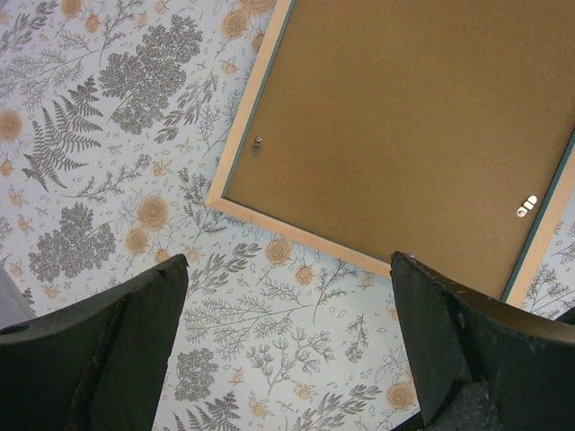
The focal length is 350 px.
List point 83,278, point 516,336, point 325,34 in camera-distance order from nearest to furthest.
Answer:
1. point 516,336
2. point 325,34
3. point 83,278

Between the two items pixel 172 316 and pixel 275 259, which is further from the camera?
pixel 275 259

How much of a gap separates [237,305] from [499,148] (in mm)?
322

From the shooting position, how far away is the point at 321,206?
377 millimetres

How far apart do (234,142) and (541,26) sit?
323mm

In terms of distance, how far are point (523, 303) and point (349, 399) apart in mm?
207

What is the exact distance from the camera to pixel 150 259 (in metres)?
0.424

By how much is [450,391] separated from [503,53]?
36.4 cm

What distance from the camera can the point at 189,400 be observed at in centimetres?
41.8

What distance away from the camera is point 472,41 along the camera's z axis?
347 millimetres

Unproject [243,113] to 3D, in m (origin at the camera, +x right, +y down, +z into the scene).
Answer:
(-0.053, -0.111, 0.380)

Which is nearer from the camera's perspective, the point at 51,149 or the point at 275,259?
the point at 275,259

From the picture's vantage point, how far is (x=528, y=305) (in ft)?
1.146

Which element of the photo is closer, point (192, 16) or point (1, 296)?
point (192, 16)

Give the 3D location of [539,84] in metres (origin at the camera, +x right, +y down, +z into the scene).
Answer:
(0.239, -0.127, 0.337)

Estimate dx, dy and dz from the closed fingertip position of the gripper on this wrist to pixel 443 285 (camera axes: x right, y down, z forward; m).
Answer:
(0.046, 0.001, -0.046)

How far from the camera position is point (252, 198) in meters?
0.390

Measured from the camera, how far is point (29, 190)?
45.4 centimetres

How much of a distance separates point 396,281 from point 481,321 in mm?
63

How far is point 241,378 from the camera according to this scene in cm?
40.6

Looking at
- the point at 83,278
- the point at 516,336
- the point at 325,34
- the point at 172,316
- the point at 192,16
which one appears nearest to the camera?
the point at 516,336

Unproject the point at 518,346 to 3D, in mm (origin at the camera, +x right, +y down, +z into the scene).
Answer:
(42, 24, 65)

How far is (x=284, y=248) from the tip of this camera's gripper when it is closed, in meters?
0.246

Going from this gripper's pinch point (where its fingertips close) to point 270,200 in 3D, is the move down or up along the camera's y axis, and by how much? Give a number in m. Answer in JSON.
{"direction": "up", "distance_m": 0.037}

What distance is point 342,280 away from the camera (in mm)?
383

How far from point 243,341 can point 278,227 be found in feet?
0.465

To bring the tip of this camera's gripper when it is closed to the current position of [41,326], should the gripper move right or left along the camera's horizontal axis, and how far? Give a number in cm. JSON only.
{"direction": "left", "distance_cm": 5.2}
